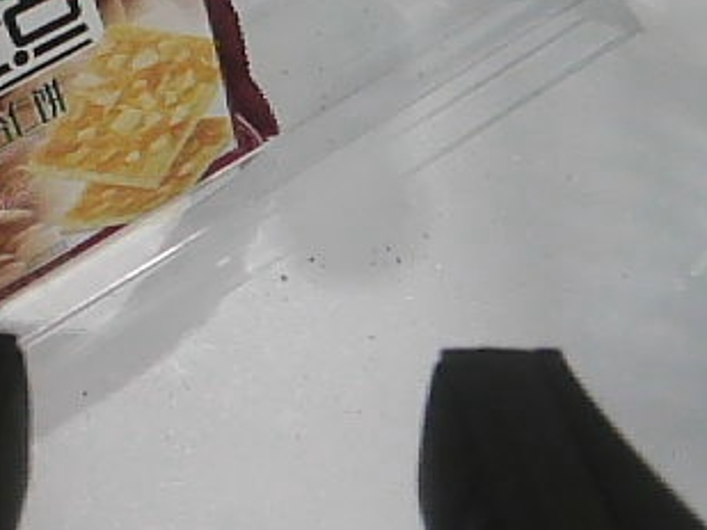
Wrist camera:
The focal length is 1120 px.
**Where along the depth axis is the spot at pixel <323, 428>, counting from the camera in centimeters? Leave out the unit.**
36.6

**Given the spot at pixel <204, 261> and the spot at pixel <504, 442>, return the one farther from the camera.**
spot at pixel <204, 261>

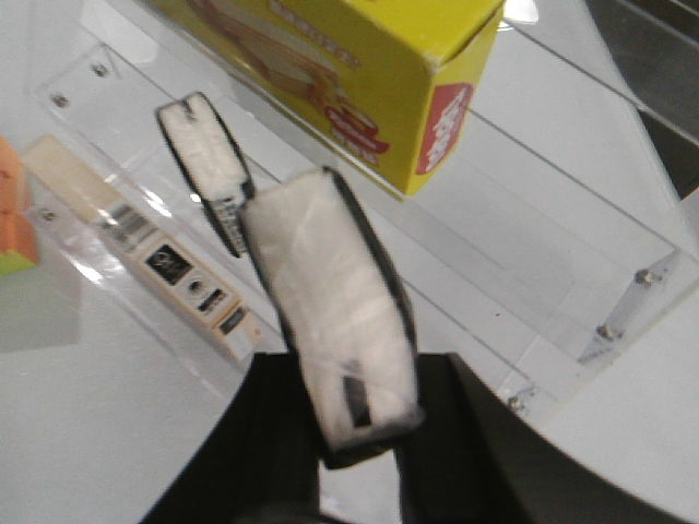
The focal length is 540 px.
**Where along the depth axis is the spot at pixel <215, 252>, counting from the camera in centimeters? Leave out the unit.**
37.7

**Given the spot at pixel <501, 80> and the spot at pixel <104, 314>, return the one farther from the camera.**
spot at pixel <501, 80>

